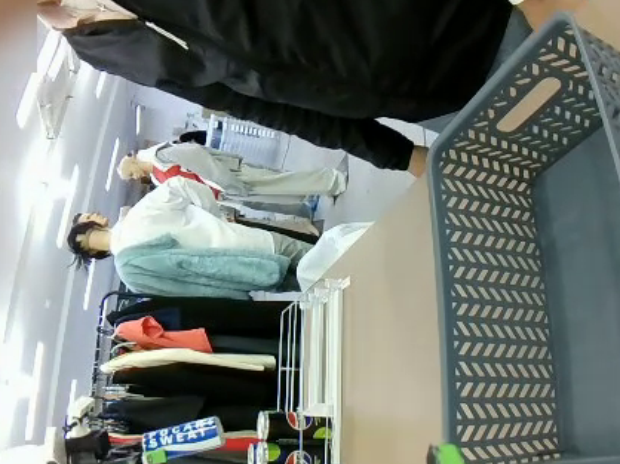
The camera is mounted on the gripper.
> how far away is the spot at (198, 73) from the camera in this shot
723 millimeters
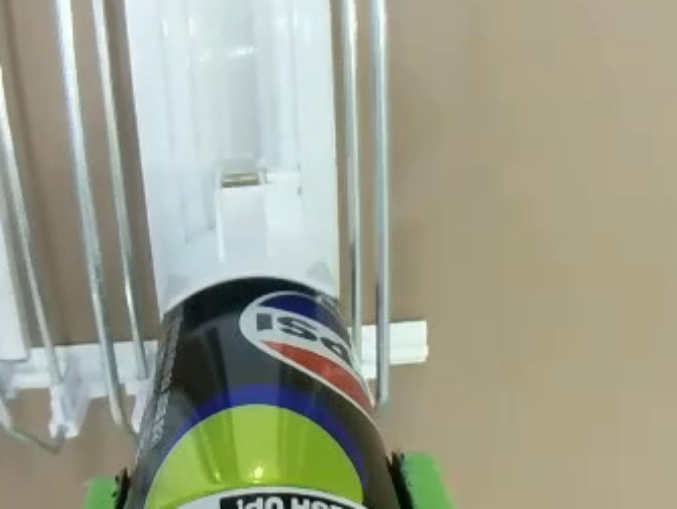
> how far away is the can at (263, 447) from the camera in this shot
122 millimeters
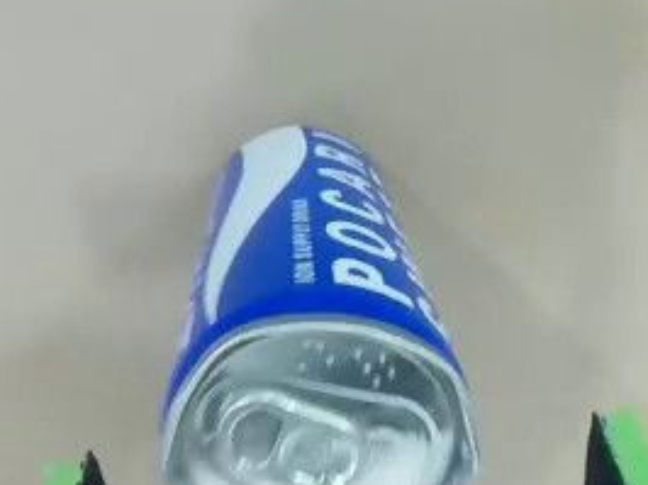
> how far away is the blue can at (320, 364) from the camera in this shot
141 millimeters
